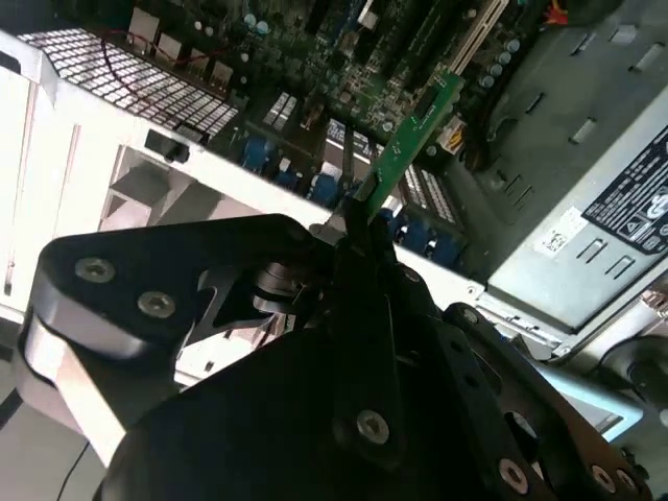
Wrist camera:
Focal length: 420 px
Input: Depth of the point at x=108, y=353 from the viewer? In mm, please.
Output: 70 mm
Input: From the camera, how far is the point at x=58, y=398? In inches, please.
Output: 3.2 in
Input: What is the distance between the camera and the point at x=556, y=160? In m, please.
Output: 0.213 m
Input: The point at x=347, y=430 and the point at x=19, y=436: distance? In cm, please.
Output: 192.0 cm
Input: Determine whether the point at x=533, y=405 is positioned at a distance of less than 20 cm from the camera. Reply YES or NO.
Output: YES
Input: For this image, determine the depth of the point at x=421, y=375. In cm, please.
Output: 9.3 cm
